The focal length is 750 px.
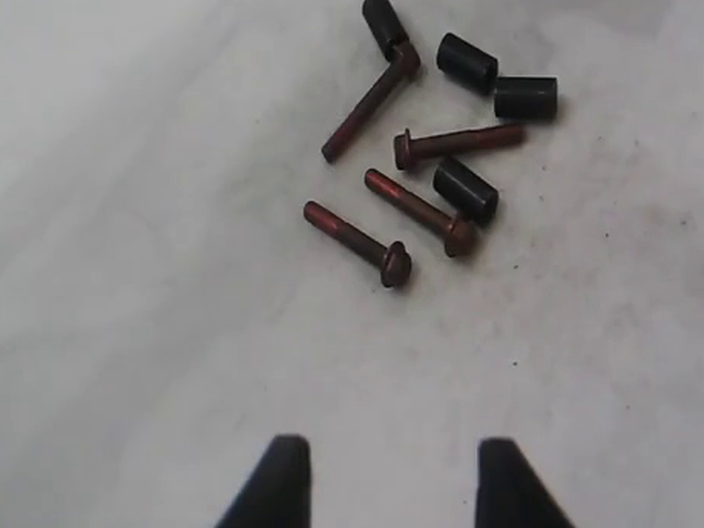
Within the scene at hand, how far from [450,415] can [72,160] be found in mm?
282

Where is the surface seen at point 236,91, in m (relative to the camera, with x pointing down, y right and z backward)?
(-0.103, -0.068, -0.467)

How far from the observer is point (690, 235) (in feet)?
1.158

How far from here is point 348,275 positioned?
39.6cm

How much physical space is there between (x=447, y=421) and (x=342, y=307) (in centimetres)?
7.9

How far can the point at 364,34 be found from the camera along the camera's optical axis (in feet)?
1.500

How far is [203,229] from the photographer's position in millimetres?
435

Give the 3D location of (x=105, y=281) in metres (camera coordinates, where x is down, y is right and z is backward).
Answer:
(0.010, -0.136, -0.440)

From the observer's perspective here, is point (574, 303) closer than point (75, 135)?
Yes

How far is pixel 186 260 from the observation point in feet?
1.411

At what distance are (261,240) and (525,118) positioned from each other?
154 mm

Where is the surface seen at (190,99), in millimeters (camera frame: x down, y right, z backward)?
(-100, -97, -476)

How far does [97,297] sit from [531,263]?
0.777ft

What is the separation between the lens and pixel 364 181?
16.30 inches

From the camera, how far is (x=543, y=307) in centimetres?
36.0

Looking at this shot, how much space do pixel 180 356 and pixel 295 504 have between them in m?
0.316

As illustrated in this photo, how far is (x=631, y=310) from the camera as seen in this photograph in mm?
348

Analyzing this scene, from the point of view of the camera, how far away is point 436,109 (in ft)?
1.379

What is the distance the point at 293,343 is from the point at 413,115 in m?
0.140
